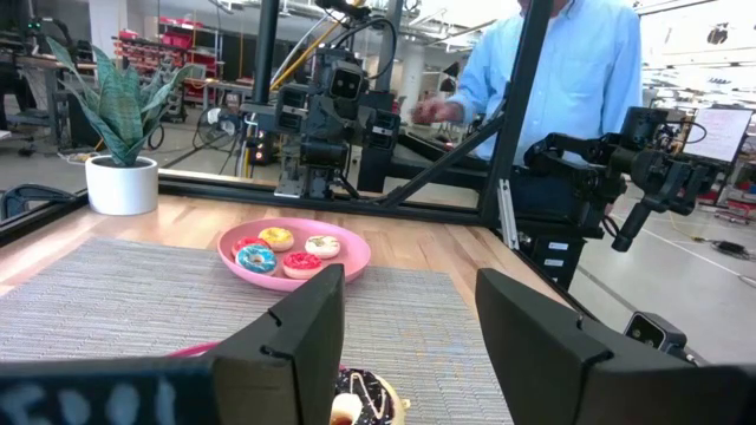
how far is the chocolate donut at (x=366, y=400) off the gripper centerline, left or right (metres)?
0.020 m left.
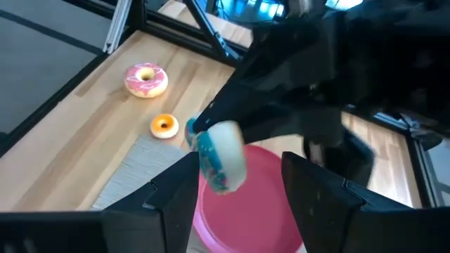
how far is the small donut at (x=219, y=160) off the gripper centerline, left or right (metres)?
0.013 m left.
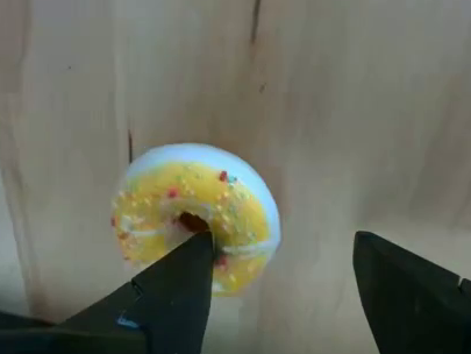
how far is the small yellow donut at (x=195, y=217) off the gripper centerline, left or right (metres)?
0.027 m left.
